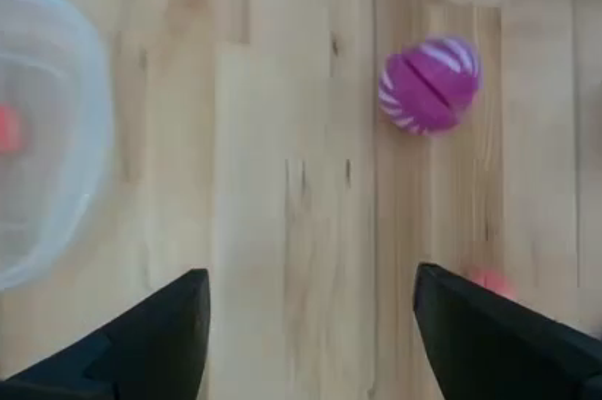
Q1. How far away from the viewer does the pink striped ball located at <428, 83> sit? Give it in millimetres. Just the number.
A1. 247

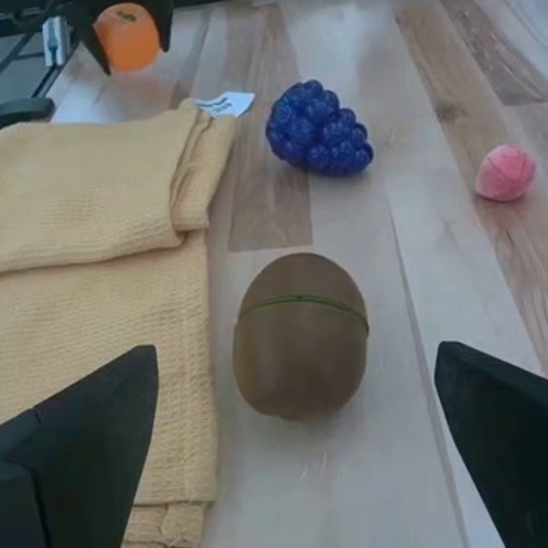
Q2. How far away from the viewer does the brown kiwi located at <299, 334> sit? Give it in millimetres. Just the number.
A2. 173

